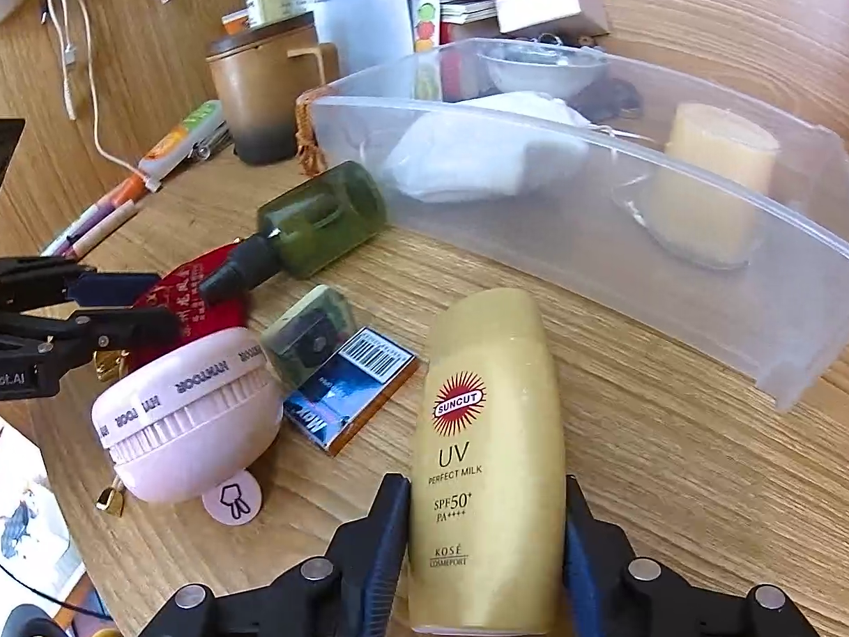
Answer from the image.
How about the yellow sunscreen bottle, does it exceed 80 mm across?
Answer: no
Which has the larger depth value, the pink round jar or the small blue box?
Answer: the small blue box
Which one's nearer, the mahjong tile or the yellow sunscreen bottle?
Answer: the yellow sunscreen bottle
